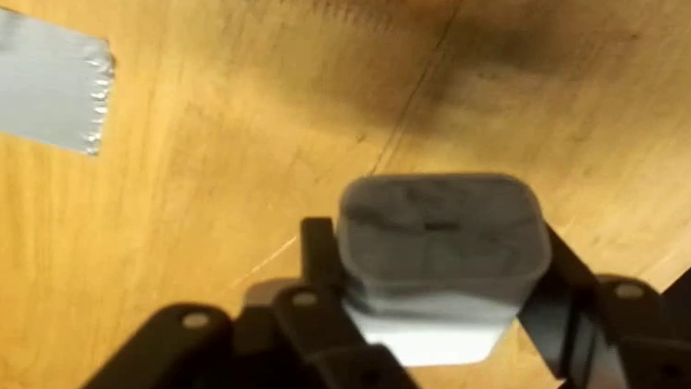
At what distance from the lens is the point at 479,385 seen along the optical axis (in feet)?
1.147

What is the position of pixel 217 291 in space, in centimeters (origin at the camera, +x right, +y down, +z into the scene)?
(-5.5, 4.2, 29.1)

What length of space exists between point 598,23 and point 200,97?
0.125 metres

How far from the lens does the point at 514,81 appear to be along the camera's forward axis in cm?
22.3

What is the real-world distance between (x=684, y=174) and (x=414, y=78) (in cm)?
11.1

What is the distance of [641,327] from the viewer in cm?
11.3

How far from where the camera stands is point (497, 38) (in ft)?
0.696

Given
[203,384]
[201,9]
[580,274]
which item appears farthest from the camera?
[201,9]

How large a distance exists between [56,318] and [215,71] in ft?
0.509

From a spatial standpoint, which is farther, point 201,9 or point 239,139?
point 239,139

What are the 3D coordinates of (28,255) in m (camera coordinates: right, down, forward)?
(-0.128, 0.025, 0.272)

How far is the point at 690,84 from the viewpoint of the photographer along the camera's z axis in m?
0.226

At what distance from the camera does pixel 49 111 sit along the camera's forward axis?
22.4cm

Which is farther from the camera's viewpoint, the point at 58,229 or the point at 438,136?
the point at 58,229

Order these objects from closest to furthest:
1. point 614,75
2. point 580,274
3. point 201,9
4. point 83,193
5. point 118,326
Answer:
1. point 580,274
2. point 201,9
3. point 614,75
4. point 83,193
5. point 118,326

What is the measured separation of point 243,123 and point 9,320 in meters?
0.158

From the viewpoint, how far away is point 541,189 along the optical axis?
10.10 inches

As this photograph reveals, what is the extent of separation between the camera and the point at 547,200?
26.0 cm

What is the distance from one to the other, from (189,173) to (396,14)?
93 mm

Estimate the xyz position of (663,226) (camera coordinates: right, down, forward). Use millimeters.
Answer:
(126, 13, 273)

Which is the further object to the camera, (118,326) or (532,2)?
(118,326)

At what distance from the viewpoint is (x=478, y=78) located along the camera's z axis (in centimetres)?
22.2

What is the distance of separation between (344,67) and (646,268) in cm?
16.4
